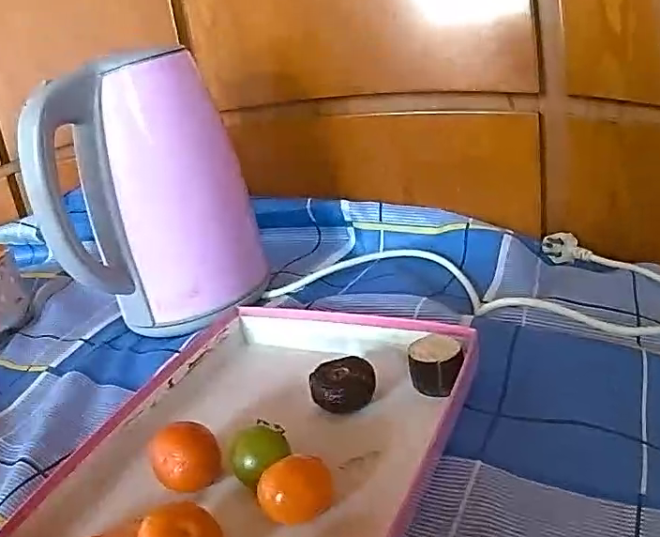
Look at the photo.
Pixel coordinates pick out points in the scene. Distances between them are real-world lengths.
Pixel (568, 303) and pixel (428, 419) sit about 7.3in from each other.
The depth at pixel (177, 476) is 11.0in.
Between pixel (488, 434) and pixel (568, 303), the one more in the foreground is pixel (488, 434).
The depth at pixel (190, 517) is 9.2in.
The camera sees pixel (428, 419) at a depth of 13.0in.
